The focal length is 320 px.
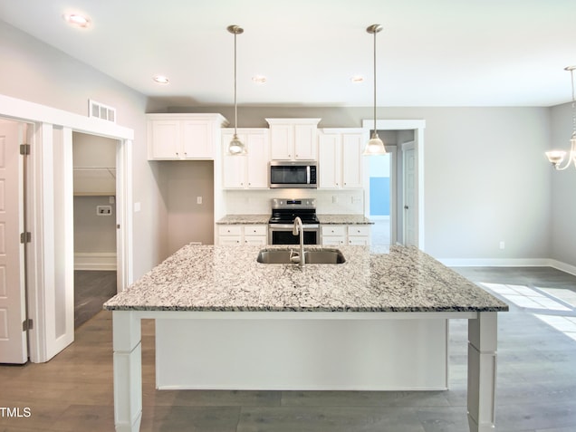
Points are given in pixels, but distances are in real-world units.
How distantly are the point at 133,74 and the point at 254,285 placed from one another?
9.66 ft

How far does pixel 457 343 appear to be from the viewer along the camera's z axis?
284 centimetres

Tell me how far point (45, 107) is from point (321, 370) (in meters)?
2.87

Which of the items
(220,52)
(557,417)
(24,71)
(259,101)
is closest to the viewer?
(557,417)

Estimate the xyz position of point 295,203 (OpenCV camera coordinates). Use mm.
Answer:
(119, -196, 5027)

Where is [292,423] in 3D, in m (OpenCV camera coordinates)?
(0.02, 1.22, 1.90)

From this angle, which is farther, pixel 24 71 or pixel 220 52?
pixel 220 52

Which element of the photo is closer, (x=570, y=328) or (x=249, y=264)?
(x=249, y=264)

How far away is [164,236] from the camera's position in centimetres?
491

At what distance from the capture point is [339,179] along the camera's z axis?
4773 millimetres

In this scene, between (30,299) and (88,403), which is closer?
(88,403)

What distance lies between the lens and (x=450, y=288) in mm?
1721

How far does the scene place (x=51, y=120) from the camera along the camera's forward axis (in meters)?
2.59

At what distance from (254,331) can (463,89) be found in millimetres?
3912

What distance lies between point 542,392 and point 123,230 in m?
4.07

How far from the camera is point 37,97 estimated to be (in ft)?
8.26

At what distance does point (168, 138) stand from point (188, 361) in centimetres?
317

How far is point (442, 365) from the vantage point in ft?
7.07

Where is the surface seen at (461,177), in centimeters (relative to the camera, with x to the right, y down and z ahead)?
(276, -62, 516)

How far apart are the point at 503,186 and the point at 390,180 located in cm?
189

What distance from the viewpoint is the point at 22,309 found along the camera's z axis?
2535 mm

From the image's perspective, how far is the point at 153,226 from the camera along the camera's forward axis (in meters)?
4.54

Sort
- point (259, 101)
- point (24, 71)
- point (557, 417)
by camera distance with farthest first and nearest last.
point (259, 101)
point (24, 71)
point (557, 417)
